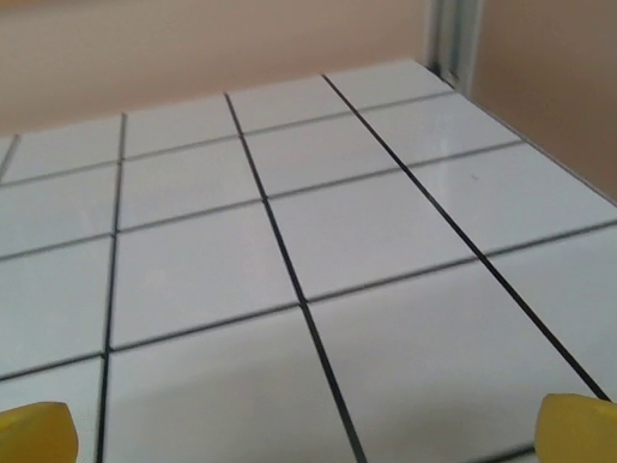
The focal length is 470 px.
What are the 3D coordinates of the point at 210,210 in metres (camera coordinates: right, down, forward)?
(-0.066, -0.014, 0.314)

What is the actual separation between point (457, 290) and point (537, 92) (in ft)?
0.837

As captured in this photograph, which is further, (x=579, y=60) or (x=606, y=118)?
(x=579, y=60)

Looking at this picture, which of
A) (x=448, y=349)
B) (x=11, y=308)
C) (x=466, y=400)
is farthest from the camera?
(x=11, y=308)

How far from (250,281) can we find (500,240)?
0.141m

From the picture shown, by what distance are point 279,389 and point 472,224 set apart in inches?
5.96

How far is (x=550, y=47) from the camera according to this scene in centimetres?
39.3

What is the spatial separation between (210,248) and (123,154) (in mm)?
160

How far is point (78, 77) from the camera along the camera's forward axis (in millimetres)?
452

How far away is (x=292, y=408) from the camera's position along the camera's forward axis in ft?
0.640

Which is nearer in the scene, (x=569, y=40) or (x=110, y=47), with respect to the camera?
(x=569, y=40)

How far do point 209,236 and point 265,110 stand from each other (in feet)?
0.590

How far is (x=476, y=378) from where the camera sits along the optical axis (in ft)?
0.656

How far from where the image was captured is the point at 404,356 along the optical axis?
0.211 metres

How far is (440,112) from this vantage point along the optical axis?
399mm

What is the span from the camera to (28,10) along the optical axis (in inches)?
16.29

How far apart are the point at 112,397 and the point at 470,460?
151 mm

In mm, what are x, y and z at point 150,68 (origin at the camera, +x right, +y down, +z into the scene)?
(-156, -160, 465)

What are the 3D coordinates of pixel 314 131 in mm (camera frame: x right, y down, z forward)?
(5, -81, 391)

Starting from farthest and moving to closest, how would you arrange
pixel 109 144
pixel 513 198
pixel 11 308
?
pixel 109 144 → pixel 513 198 → pixel 11 308

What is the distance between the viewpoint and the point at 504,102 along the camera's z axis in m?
0.457

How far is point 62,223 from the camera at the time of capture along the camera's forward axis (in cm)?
31.6
